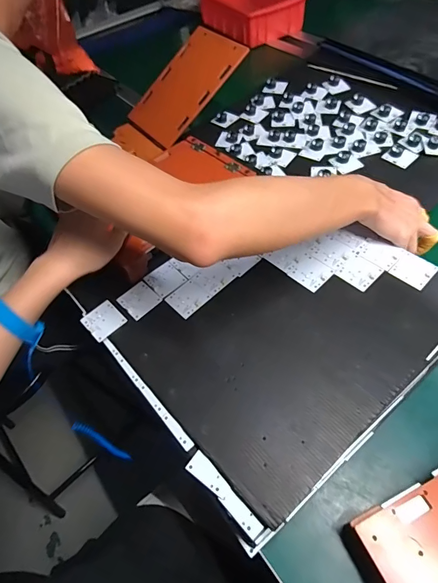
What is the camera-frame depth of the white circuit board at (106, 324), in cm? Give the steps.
Edges: (89, 332), (118, 309)
Physical size across the view ≈ 4.8 cm
Apparent size = sqrt((118 - 89)^2 + (332 - 309)^2) = 37 px
Focal length ≈ 370 px
Depth = focal length * physical size / apparent size = 370 * 4.8 / 37 = 48.0 cm
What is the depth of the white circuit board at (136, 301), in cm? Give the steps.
Edges: (126, 311), (152, 290)
Physical size across the view ≈ 4.6 cm
Apparent size = sqrt((152 - 126)^2 + (311 - 290)^2) = 33 px
Depth = focal length * physical size / apparent size = 370 * 4.6 / 33 = 51.6 cm
